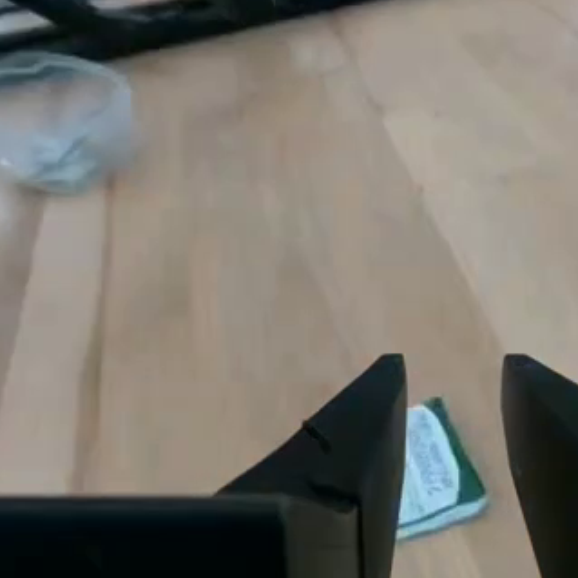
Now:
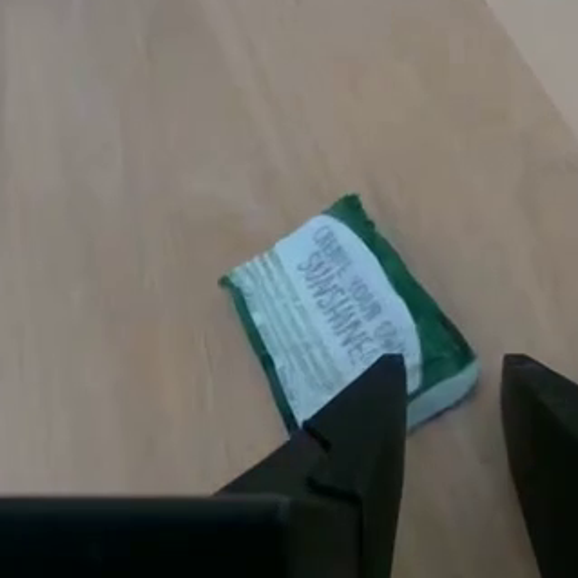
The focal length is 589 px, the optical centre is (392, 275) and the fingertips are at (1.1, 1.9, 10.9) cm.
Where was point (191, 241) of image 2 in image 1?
[303, 404]
